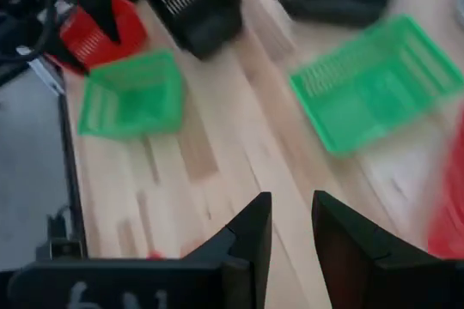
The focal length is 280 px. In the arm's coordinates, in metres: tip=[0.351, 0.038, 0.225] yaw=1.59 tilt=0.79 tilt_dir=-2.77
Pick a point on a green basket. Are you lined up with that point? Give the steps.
Green basket: pixel (372, 84)
Spot straight below the gripper: (342, 242)
Offset right in the image ≈ 0.055 m
Offset up in the image ≈ 0.192 m
Image right, in the arm's axes = (cos(yaw), sin(yaw)) = (cos(1.59), sin(1.59)) = (-0.019, 1.000)
Image up, in the arm's axes = (-sin(yaw), cos(yaw)) = (-1.000, -0.019)
Move = offset right * image right + offset up * image up = 0.055 * (-0.019, 1.000) + 0.192 * (-1.000, -0.019) = (-0.193, 0.051) m
New position = tip + move = (0.351, 0.038) + (-0.193, 0.051) = (0.158, 0.089) m
Distance to move = sqrt((-0.193)^2 + 0.051^2) = 0.200 m
Lined up (within 0.02 m)? 0.200 >= 0.02, so no
